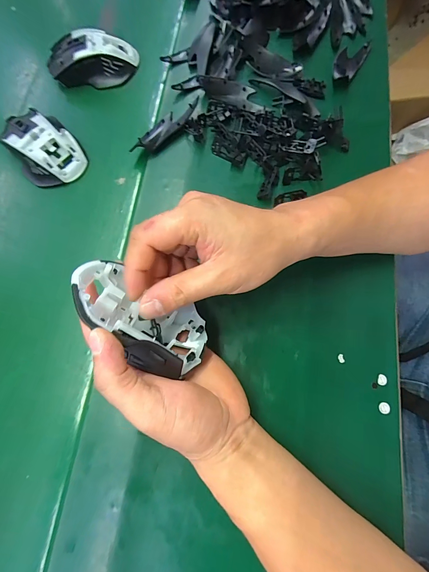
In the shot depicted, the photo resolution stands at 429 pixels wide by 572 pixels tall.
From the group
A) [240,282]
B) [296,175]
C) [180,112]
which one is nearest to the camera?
[240,282]

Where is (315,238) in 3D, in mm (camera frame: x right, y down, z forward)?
(84, -40, 242)

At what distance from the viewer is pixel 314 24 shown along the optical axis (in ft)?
1.319

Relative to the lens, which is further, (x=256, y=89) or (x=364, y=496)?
(x=256, y=89)

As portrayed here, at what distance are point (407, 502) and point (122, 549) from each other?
33.3 centimetres

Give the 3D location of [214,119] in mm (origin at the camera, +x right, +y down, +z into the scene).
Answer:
(0, -203, 354)

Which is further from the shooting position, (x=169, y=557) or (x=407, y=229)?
(x=407, y=229)

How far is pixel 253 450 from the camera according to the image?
222 mm

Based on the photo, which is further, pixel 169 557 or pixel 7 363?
pixel 7 363

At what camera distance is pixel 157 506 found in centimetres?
25.4

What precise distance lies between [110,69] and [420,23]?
162.9 centimetres

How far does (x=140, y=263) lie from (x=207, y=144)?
21.6cm

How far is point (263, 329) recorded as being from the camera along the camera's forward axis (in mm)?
301

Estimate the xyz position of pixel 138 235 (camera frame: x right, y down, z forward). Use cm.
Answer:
(-5.2, -3.4, 20.0)

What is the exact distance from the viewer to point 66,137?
340 millimetres

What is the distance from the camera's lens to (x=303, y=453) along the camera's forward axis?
26.5 cm

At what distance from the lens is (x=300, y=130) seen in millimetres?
362

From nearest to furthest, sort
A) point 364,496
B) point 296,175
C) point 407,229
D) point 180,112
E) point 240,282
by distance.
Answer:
point 240,282, point 364,496, point 407,229, point 296,175, point 180,112

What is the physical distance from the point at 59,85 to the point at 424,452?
0.662 m

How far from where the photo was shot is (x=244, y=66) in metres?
0.388

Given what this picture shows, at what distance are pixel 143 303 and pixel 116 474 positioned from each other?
0.546ft

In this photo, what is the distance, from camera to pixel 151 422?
18.2 cm

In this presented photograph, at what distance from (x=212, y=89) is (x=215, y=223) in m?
0.262
